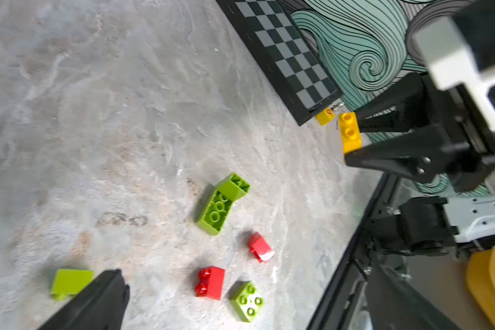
Prompt: Quick sanity check: is the small red studded plastic brick near (208, 288) closer than 39 centimetres to the end effector tips? Return a boolean.
Response: true

